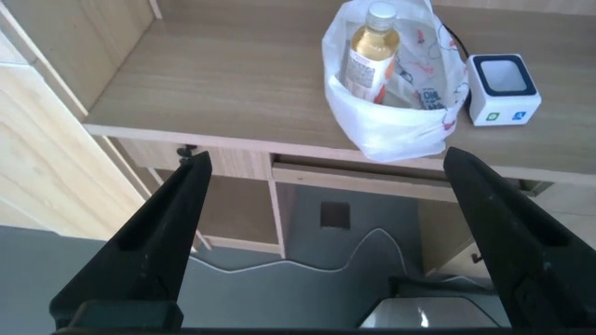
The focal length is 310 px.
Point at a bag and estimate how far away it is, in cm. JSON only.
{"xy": [398, 129], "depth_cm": 38.9}
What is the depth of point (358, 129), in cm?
40.2
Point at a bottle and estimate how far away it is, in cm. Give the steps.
Position in the image: (375, 40)
Endpoints: (351, 47), (395, 55)
Span in the image = sqrt((395 - 351)^2 + (55 - 47)^2) = 45 px
Physical span ≈ 5.9 cm
Distance from the camera = focal length * physical span / span in the image = 310 * 5.9 / 45 = 40.6 cm
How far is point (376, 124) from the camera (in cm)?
38.5
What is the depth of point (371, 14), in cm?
37.8
